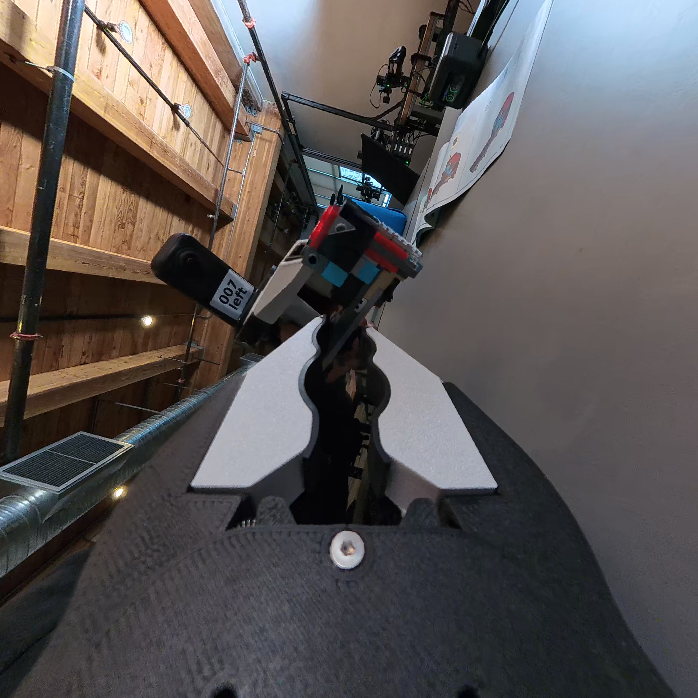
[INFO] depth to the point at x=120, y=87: 2.65 metres
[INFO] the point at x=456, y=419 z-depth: 0.08 metres
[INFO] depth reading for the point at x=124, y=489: 4.08 metres
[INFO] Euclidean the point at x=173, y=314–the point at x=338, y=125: 3.73 metres
